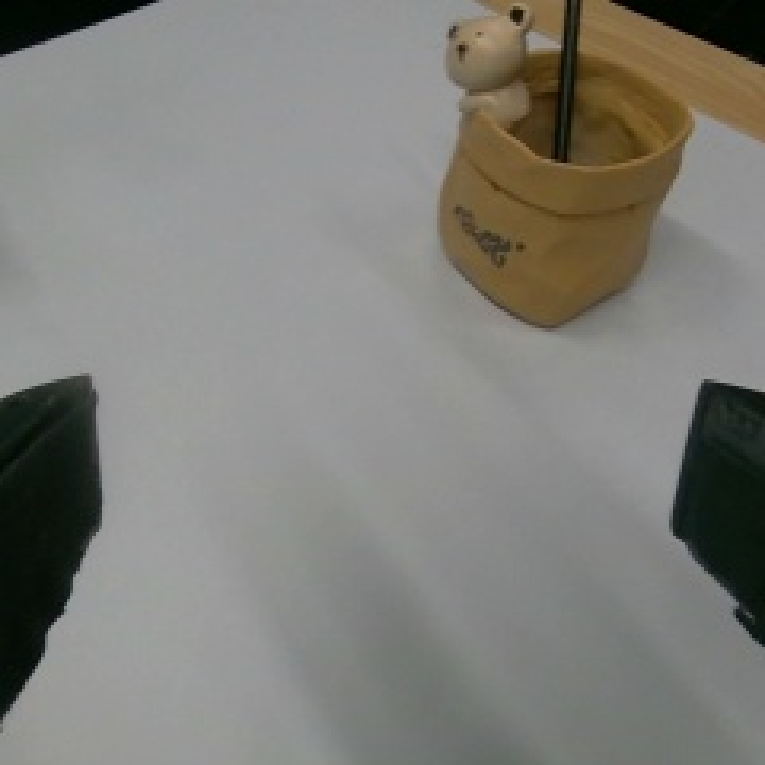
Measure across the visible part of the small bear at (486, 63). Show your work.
Actual size ≈ 2.6 cm
Endpoints: (447, 62), (523, 65)
Apparent size = sqrt((523 - 447)^2 + (65 - 62)^2) = 76 px
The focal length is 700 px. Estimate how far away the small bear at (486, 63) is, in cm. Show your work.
Distance from the camera = focal length * actual size / apparent size = 700 * 2.6 / 76 = 23.9 cm
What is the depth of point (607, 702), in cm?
19.4
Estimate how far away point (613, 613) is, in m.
0.209
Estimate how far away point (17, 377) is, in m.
0.290
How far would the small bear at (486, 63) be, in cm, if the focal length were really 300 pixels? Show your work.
Distance from the camera = focal length * actual size / apparent size = 300 * 2.6 / 76 = 10.3 cm
